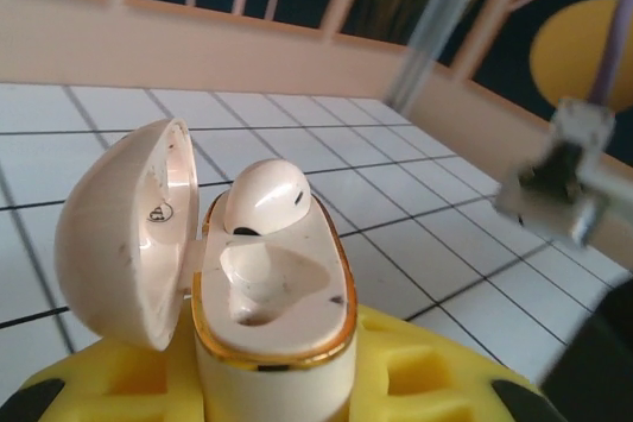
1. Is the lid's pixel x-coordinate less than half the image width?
Yes.
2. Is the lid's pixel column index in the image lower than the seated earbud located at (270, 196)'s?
Yes.
